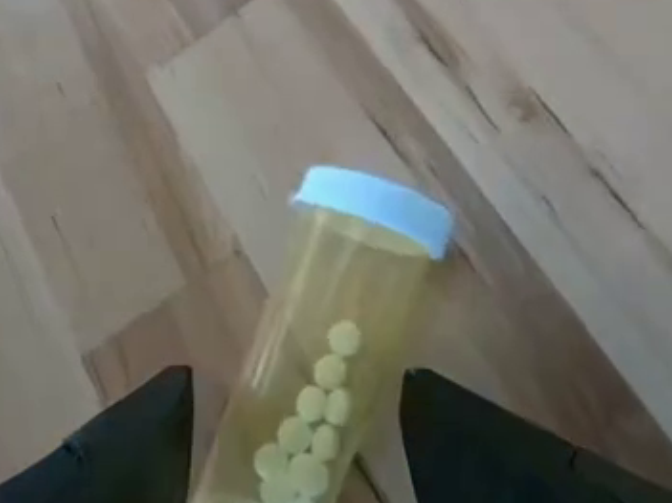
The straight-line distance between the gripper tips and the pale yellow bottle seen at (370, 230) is 3 cm.
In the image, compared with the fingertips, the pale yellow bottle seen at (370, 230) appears higher.
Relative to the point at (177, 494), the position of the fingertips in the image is higher.
